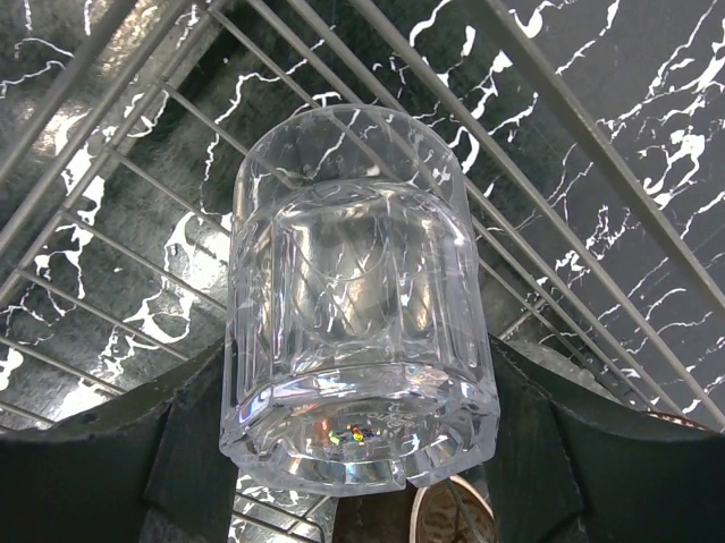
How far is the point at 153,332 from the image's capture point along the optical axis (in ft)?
0.707

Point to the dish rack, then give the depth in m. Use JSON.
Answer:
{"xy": [110, 153], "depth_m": 0.178}

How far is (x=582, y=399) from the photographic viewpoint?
82mm

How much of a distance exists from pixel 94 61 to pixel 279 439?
155mm

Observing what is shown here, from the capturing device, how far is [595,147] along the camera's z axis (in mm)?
222

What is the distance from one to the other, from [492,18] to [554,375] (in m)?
0.158

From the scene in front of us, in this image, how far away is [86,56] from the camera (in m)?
0.163

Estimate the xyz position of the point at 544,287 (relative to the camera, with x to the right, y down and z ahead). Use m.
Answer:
(0.104, 0.009, 0.253)

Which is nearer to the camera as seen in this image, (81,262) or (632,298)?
(81,262)

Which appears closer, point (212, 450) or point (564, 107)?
point (212, 450)

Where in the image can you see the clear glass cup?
(357, 328)

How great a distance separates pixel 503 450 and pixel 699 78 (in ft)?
0.739

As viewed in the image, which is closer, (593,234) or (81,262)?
(81,262)

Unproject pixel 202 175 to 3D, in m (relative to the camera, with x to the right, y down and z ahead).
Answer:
(-0.068, -0.041, 0.189)

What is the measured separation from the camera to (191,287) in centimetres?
20.9

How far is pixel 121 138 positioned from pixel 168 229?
1.60 inches

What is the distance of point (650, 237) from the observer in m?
0.254

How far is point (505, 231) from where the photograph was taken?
23.2 centimetres

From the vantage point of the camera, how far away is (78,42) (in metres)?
0.161
